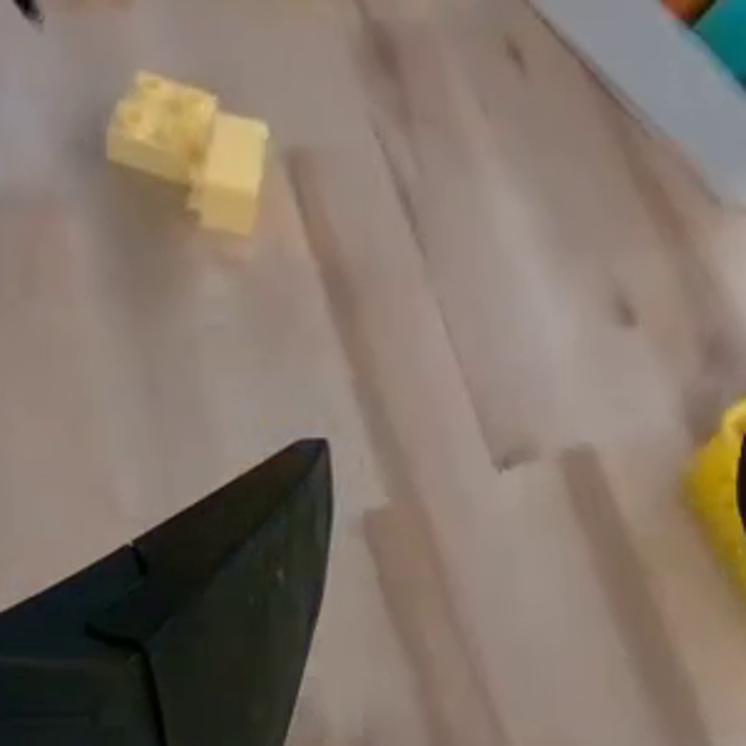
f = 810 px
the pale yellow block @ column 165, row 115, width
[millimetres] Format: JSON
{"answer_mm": 33}
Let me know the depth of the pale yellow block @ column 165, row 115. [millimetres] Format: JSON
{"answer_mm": 303}
